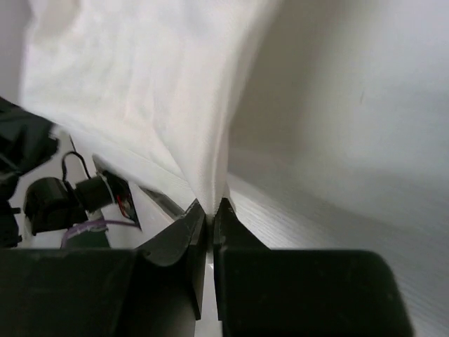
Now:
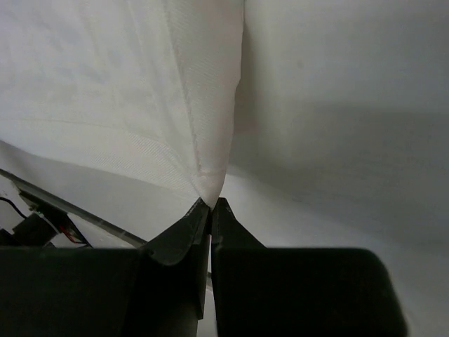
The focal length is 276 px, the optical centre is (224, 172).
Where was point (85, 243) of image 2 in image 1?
[134, 221]
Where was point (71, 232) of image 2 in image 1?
[126, 204]
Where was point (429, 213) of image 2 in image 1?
out of view
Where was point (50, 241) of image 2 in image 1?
[102, 209]
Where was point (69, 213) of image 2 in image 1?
[132, 183]
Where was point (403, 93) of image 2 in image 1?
out of view
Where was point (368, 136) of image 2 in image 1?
out of view
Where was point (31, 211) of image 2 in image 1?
[96, 174]
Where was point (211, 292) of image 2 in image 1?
on the gripper
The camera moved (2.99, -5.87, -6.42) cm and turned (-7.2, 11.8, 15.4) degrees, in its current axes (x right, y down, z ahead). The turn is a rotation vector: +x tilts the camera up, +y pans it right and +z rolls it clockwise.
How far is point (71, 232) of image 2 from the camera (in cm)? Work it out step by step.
Same point in image 1: (126, 204)
Lens distortion: small
Corrected for the turn = (126, 204) rotated by (7.2, -11.8, -15.4) degrees = (67, 206)
Shift in y = 206 - 232 = -26 px
Pixels from centre = 206 - 172 = 34 px
Depth = (focal length × move down - pixels from centre × move ahead) / shift = (276 × (-5.87) - 34 × (-6.42)) / (-26) = (-1620.12 - (-218.28)) / (-26) = -1401.84 / (-26) = 53.9 cm
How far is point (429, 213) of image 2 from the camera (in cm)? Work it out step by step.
Same point in image 1: out of view, so can't triangulate
Depth ≈ 12.8 cm
